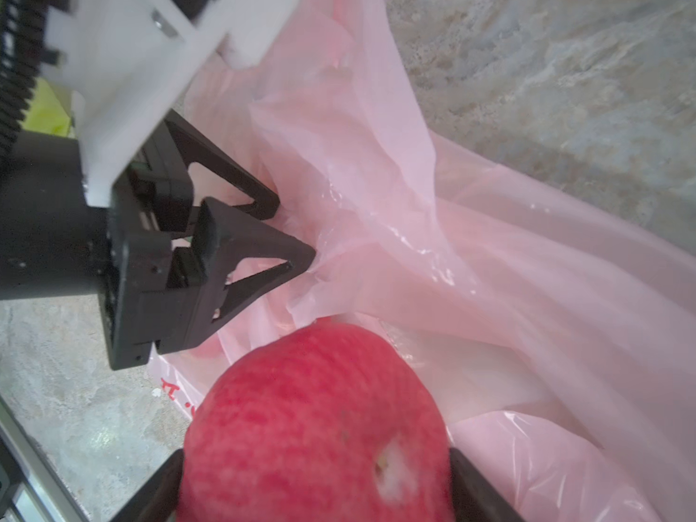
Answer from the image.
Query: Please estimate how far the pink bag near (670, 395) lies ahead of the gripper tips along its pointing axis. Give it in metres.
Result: about 0.048 metres
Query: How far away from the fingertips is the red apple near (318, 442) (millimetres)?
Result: about 34 millimetres
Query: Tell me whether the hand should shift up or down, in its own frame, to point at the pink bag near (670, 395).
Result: down
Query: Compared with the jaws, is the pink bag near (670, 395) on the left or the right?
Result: right
